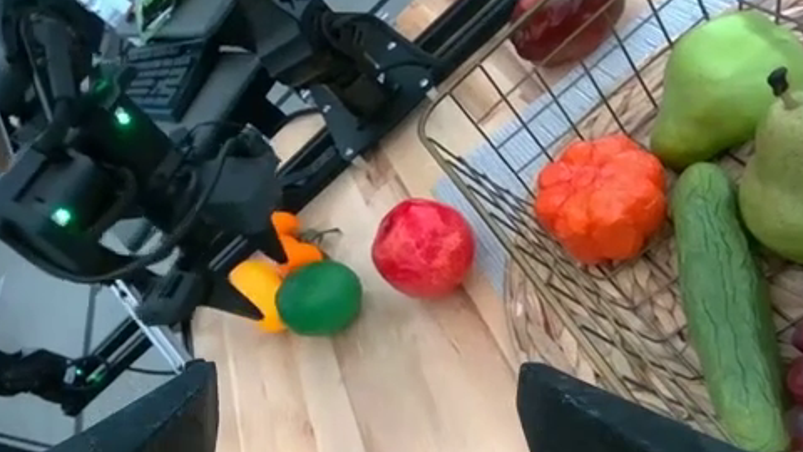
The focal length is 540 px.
> Relative to the cucumber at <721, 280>, which way, left or right in the camera view, is the gripper's sideways misalignment?
left
> Would a small leftward step of the gripper, as seen by the wrist camera, shrink its side-to-side gap to the cucumber?
no
> If this photo were flipped upside down, would the green pear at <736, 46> appear below the green fruit at <320, 293>?
yes
> One person says the green pear is left of the green fruit at <320, 293> in the camera view; another says right. Which word did the mistaken person use: left or right?
left
> Turn the photo upside down with a half-turn. Is the green fruit at <320, 293> then to the right or left of the green pear?
right
> Suppose the lens is sharp at the distance of the green fruit at <320, 293>. Is the cucumber blurry from being behind the focus or in front of the focus?
in front of the focus
